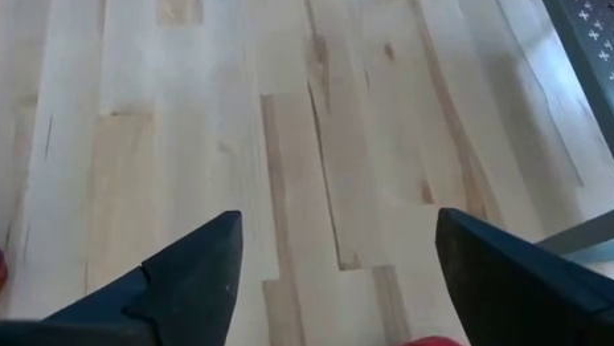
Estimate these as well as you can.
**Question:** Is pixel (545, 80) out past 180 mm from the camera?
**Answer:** yes

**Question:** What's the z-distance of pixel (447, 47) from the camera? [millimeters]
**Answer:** approx. 422 mm

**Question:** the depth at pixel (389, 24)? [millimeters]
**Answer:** approx. 424 mm

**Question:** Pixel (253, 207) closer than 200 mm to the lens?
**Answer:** no

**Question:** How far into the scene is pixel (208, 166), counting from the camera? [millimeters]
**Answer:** approx. 338 mm

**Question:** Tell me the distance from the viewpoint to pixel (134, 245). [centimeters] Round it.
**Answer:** approx. 31 cm

